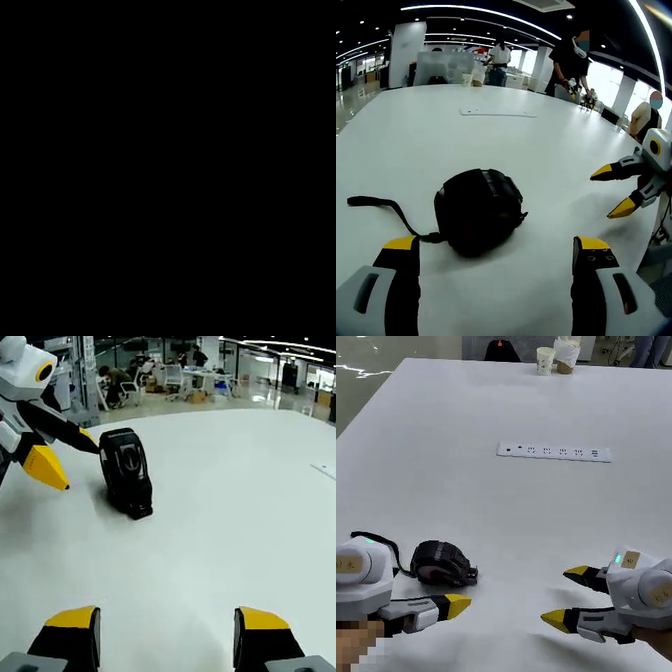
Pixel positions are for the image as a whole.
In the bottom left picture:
Prompt: What depth would a depth sensor at the camera report for the black round-cased tape measure at pixel (127, 473), in cm? Return JSON.
Response: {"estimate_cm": 23.9}

Prompt: So how far away from us is pixel (322, 438) in this picture, in cm? Return JSON.
Response: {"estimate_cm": 55.2}

Prompt: Could you work out the distance between pixel (131, 579) and the white worktop at pixel (268, 538), in cm? Return JSON.
Response: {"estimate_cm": 15.0}

Prompt: Compute the depth of the white worktop at pixel (268, 538) in camera coordinates. (in cm) Return JSON.
Response: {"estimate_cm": 22.3}

Prompt: checking depth order, pixel (81, 520) or pixel (63, 494) nearer the camera? Return JSON.
Response: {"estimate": "pixel (81, 520)"}

